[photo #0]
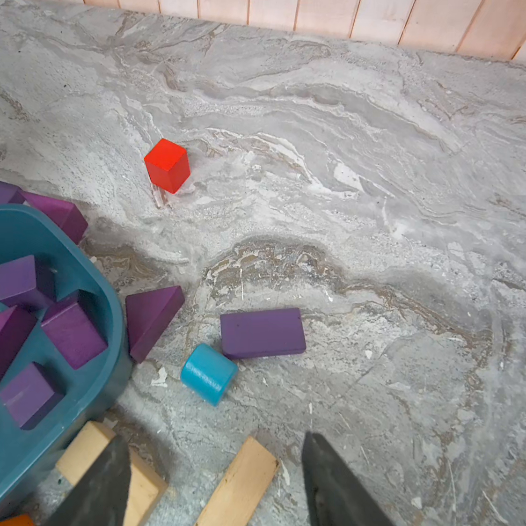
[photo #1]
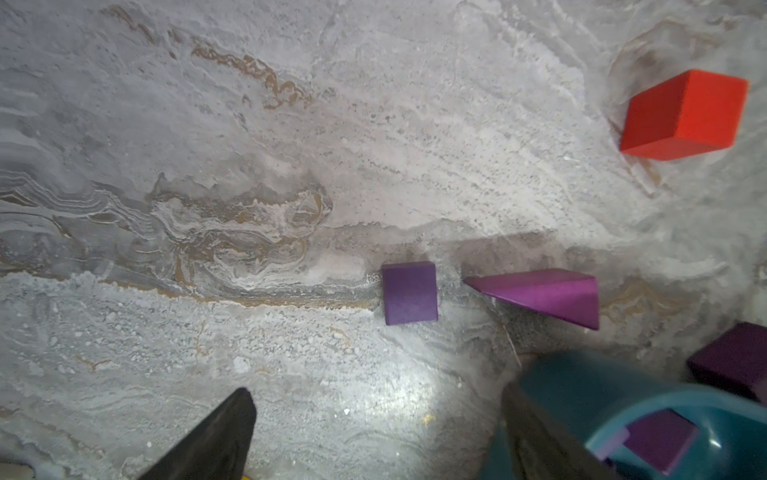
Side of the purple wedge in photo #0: left.
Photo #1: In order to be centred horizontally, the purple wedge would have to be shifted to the left.
